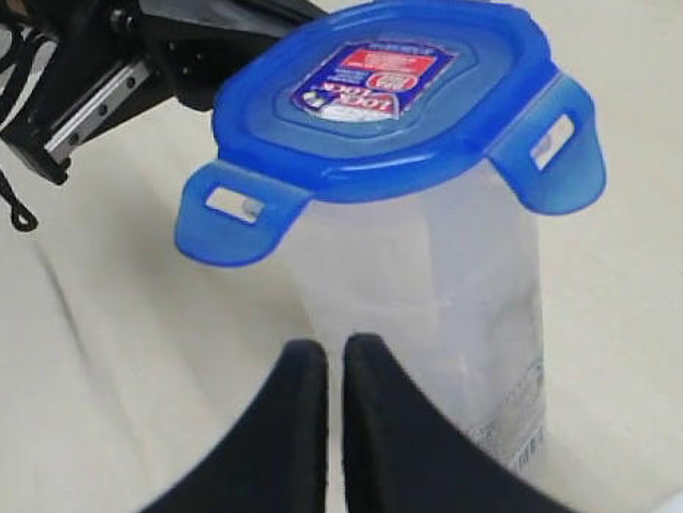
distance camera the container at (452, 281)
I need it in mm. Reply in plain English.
187 millimeters or so.
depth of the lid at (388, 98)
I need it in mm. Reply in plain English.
About 177 millimeters from the camera.
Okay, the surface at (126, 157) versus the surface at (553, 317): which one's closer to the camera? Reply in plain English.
The surface at (553, 317) is the nearer one.
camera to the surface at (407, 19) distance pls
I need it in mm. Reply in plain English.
Roughly 207 millimeters from the viewpoint.
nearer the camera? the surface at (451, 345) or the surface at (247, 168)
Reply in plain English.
The surface at (247, 168) is in front.
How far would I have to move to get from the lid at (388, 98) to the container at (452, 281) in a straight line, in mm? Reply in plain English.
roughly 49 millimeters
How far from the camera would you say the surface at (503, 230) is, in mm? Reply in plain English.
I'd say 185 millimeters.
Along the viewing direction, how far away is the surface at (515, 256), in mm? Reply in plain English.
198 millimeters, roughly.
